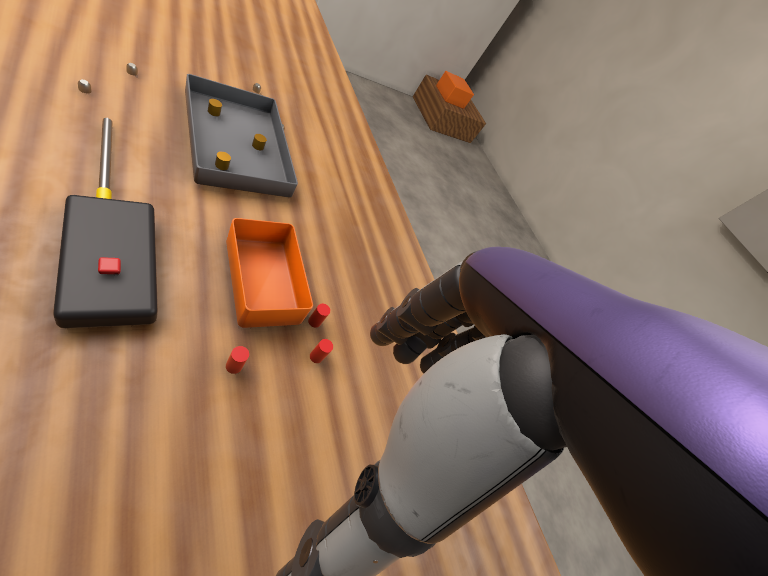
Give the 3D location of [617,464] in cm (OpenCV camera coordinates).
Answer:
(5.4, 4.1, 8.4)

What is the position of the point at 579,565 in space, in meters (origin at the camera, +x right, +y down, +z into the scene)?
(0.802, 1.139, 1.496)

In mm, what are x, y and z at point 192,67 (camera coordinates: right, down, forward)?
(-379, -436, 721)

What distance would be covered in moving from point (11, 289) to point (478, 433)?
0.499m

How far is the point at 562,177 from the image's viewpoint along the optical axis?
279.1cm

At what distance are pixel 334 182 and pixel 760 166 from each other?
241.6 centimetres

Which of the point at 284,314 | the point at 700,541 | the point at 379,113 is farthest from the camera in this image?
the point at 379,113

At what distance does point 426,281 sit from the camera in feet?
2.371

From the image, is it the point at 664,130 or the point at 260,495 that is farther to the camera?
the point at 664,130

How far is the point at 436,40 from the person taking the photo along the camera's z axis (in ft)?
9.466

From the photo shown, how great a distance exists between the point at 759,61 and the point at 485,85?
1.937m

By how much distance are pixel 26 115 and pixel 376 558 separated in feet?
2.250

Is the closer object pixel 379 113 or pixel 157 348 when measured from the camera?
pixel 157 348

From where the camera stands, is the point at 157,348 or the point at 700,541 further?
the point at 157,348

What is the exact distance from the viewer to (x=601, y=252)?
2558 millimetres

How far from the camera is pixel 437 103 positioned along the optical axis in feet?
9.815

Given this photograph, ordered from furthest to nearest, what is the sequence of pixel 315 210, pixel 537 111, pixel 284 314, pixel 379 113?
1. pixel 537 111
2. pixel 379 113
3. pixel 315 210
4. pixel 284 314

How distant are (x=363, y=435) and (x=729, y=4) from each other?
3.028 m

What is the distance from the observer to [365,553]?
155mm

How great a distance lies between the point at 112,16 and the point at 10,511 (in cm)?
82.1

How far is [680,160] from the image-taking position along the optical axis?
86.22 inches

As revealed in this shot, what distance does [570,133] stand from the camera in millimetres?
2740

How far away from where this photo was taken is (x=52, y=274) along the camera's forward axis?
40.9 centimetres
